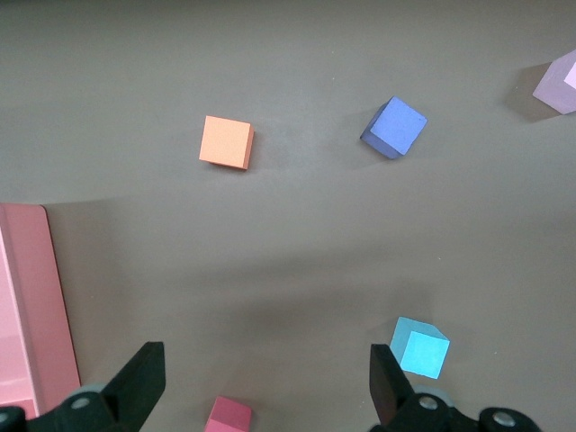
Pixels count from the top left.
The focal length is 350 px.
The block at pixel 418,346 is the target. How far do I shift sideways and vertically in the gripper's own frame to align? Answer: right: 19.5 cm / down: 15.0 cm
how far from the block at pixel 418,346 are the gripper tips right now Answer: approximately 40.9 cm
